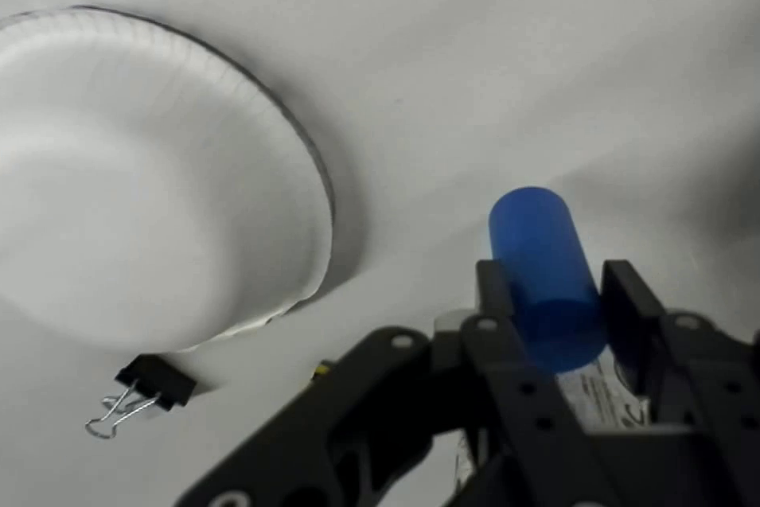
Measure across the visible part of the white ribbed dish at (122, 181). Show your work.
True span ≈ 12.5 cm
Edge pixels: (136, 17), (136, 351)
Span in the image = 351 − 17 = 334 px
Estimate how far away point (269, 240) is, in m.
0.21
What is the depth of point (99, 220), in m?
0.20
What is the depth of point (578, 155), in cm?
23.1
